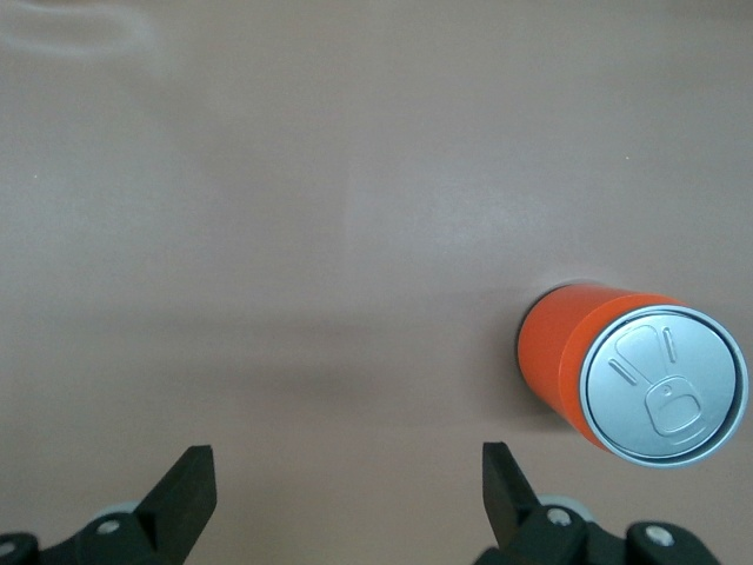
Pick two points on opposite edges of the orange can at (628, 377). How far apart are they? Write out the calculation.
Physical size ≈ 16.7 cm
Endpoints: (595, 444), (669, 297)
Apparent size = sqrt((669 - 595)^2 + (444 - 297)^2) = 165 px
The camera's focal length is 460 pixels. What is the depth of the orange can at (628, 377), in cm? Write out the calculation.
Distance = focal length * physical size / apparent size = 460 * 16.7 / 165 = 46.6 cm
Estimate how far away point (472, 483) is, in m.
0.67
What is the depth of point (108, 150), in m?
0.65
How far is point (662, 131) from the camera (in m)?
0.62
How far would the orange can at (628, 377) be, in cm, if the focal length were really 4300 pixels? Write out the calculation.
Distance = focal length * physical size / apparent size = 4300 * 16.7 / 165 = 435.2 cm
